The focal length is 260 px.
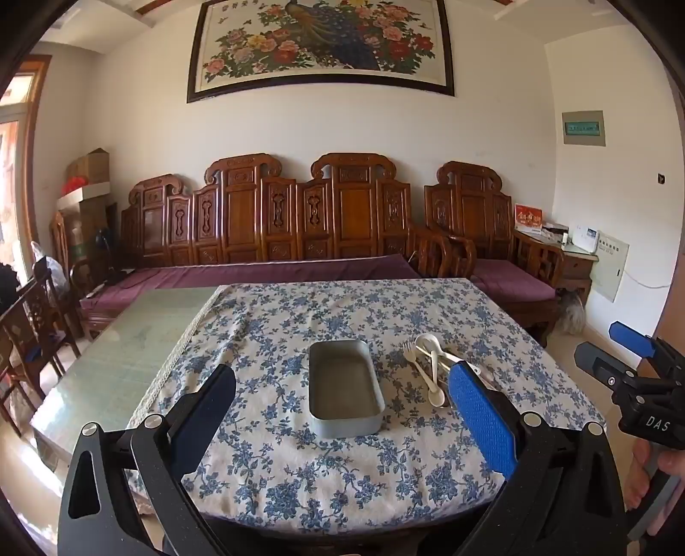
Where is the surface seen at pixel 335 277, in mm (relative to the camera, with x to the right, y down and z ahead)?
(-31, -66, 1308)

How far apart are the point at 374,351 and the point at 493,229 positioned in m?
1.513

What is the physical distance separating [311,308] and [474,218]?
138.2 centimetres

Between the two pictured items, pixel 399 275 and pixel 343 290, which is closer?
pixel 343 290

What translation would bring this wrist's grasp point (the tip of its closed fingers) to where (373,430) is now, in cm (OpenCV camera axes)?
(5.3, 19.6, 26.2)

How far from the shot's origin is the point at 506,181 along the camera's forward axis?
157.2cm

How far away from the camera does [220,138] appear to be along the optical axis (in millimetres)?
1385

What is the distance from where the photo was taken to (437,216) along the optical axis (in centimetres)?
158.5

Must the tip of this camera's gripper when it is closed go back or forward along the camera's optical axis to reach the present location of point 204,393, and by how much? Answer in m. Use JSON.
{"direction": "back", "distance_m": 0.045}

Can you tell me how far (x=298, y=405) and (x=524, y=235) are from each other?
5.887ft

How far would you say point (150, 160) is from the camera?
1.369 m

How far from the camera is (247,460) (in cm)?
33.8

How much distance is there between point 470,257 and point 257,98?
5.188 feet

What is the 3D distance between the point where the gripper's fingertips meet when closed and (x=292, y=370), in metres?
0.449

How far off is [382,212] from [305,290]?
0.890 m

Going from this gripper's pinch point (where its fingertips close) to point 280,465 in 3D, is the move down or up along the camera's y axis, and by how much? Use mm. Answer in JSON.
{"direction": "down", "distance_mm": 236}

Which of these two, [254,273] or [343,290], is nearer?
[343,290]

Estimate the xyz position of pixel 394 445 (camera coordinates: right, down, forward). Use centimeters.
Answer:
(8.6, 25.4, 37.4)

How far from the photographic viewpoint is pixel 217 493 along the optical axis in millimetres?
272

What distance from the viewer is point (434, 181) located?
5.179ft

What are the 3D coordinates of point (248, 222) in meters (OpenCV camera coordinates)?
(-0.587, -0.428, 1.534)

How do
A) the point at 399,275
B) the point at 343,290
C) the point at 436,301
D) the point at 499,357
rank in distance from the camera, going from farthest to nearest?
the point at 399,275, the point at 343,290, the point at 436,301, the point at 499,357

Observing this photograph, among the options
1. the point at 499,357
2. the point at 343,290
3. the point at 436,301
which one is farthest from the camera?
the point at 343,290

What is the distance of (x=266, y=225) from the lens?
5.062 ft

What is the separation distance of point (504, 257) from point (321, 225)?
130.9 centimetres

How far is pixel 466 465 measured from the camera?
318 millimetres

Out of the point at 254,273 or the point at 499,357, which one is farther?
the point at 254,273
